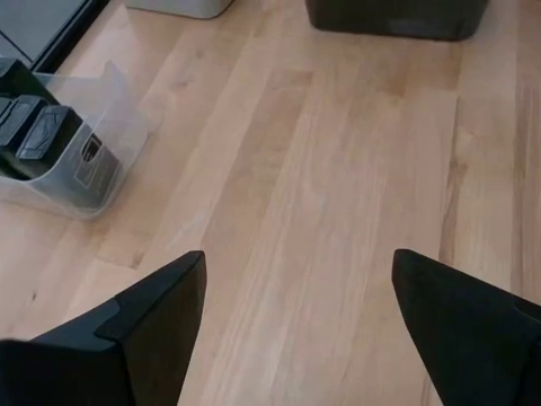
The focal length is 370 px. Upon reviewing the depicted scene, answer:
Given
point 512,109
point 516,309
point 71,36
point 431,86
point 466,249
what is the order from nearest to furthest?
point 516,309, point 466,249, point 512,109, point 431,86, point 71,36

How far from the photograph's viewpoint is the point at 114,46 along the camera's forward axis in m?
0.482

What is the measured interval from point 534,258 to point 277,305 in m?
0.186

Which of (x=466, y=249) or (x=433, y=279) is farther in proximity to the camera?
(x=466, y=249)

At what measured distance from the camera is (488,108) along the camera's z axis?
33.0 cm

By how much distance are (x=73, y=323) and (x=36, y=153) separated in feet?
0.881

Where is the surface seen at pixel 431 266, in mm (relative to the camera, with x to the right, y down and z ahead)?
(39, 16, 90)

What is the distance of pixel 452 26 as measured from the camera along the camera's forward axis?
360 millimetres

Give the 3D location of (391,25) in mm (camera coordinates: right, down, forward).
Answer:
(124, -182, 377)

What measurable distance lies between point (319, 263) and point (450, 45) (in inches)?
10.57

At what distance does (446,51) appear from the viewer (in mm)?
372

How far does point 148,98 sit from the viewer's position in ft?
1.372

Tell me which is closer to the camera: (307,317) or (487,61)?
(307,317)

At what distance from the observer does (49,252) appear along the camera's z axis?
33.6 cm

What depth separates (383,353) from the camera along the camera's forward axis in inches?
9.71

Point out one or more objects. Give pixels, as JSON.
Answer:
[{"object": "clear bin", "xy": [21, 135]}]

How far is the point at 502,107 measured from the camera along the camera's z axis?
328mm

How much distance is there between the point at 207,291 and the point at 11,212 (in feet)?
0.788
